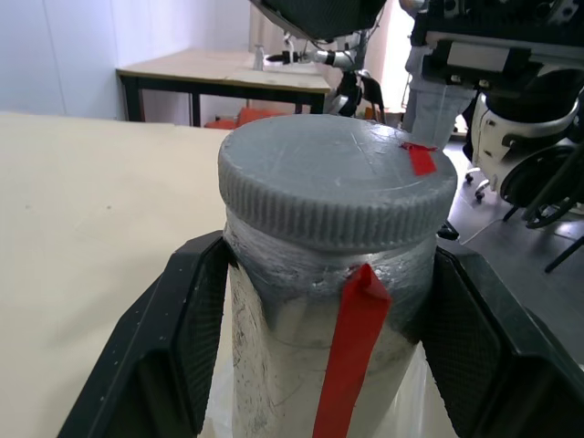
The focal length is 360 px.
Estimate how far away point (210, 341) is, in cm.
7.9
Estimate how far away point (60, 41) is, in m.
0.883
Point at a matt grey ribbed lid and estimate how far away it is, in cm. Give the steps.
Position in the image: (317, 182)
Endpoints: (219, 169), (452, 198)
Size in pixels = √((452 - 219)² + (198 - 169)²) = 235 px
Physical size ≈ 4.6 cm
Depth = focal length · physical size / size in pixels = 360 · 4.6 / 235 = 7.0 cm
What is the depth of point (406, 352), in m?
0.085
